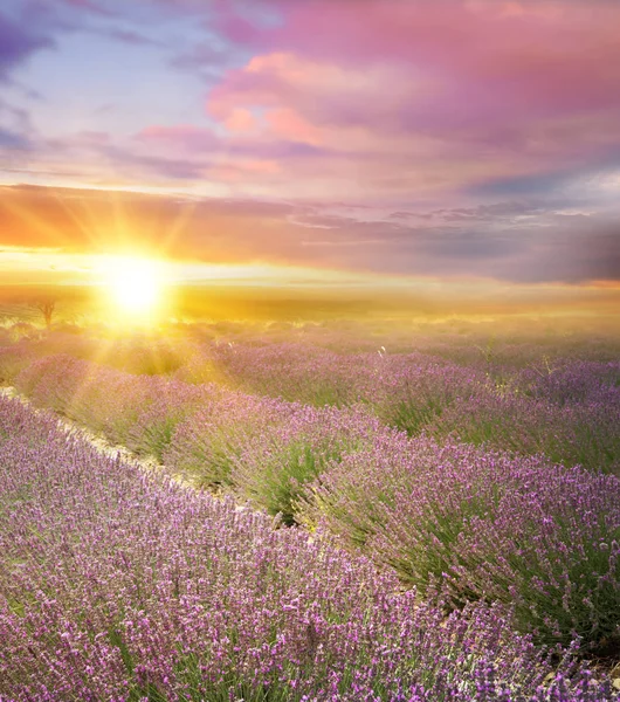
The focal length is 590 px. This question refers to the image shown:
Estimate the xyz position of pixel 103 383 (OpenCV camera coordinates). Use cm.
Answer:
(-280, 44, 793)

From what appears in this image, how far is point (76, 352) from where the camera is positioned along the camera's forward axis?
12969 millimetres

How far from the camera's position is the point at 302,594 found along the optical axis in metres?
1.88

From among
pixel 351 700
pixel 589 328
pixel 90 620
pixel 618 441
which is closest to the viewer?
pixel 351 700

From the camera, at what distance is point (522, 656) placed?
1.63 metres

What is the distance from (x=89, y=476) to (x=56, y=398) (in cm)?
545

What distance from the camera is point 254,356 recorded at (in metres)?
9.96

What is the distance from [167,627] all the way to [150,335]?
17531mm

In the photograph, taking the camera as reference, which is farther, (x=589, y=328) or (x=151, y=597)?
(x=589, y=328)

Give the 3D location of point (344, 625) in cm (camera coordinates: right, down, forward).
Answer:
(10, 82, 175)

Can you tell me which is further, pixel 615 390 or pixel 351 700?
pixel 615 390

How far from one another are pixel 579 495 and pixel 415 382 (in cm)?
353

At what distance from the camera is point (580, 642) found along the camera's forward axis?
2455 millimetres

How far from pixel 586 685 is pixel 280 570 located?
998mm

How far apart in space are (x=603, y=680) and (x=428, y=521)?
1413mm

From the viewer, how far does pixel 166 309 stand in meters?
39.1

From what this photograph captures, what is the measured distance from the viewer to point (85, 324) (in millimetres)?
28000

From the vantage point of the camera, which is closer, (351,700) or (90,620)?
(351,700)

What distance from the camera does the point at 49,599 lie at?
2.13 meters

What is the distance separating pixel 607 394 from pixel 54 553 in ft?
17.2

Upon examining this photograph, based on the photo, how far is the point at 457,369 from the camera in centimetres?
735

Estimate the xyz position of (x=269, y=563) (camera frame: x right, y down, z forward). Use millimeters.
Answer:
(-154, 813, 2240)

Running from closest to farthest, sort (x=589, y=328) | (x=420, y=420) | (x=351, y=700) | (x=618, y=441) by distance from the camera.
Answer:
1. (x=351, y=700)
2. (x=618, y=441)
3. (x=420, y=420)
4. (x=589, y=328)
